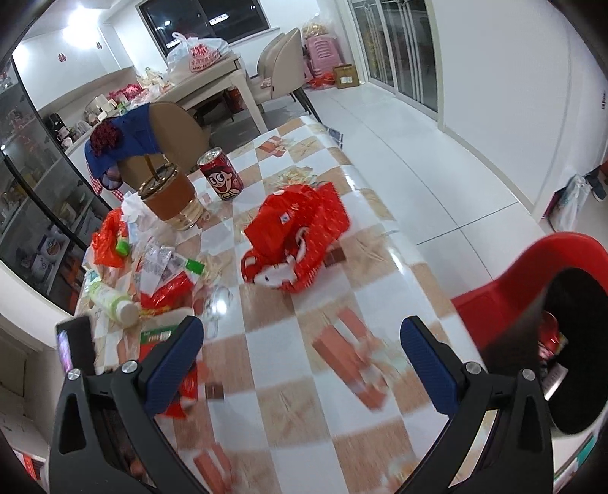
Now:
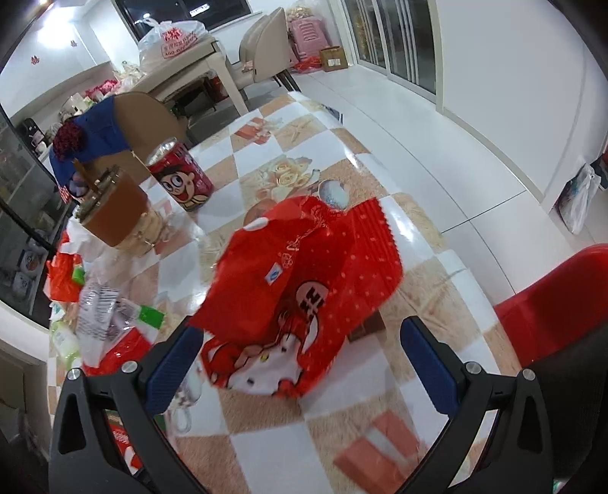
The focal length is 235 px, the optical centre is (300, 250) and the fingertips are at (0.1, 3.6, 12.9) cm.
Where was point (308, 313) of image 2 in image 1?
[300, 243]
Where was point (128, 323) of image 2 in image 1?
[178, 268]
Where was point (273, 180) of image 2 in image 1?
[286, 181]
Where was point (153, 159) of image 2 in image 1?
[203, 161]
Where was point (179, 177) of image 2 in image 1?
[222, 175]
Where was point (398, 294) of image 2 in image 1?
[355, 241]
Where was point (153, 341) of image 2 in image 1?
[195, 281]
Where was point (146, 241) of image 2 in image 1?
[190, 220]
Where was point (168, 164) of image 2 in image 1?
[214, 165]
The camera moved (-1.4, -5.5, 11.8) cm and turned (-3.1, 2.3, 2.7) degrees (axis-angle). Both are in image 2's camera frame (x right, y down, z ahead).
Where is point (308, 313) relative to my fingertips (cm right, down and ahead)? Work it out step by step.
In image 1: (300, 243)
Lens distortion: small
With the camera's turn undone = (300, 243) rotated by (3.1, -2.3, -2.7) degrees = (290, 230)
Parallax in y = 230 - 313 = -83 px
Pixels from centre = 230 - 250 = -20 px
Depth = (focal length * move down - pixels from centre * move ahead) / parallax = (235 * (-5.5) - (-20) * 11.8) / (-83) = (-1292.5 - (-236)) / (-83) = -1056.5 / (-83) = 12.7 cm
Right of the camera = (x - centre x) * depth / focal length = (308 - 300) * 12.7 / 235 = 0.4 cm
Down from the camera = (y - centre y) * depth / focal length = (313 - 250) * 12.7 / 235 = 3.4 cm
From the fingertips = (right, down, depth) - fingertips = (0.4, 3.4, 12.7) - (0.1, 3.6, 12.9) = (0.3, -0.2, -0.2) cm
Between the fingers? yes
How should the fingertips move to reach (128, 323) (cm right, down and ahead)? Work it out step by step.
In image 1: (178, 268)
Lens distortion: too large to triangulate
Depth by eye: about 17.5 cm
Right of the camera: about -16.8 cm
Down from the camera: about 7.1 cm
From the fingertips = (right, down, depth) - fingertips = (-16.8, 7.1, 17.5) - (0.1, 3.6, 12.9) = (-16.9, 3.5, 4.6) cm
Between the fingers? no
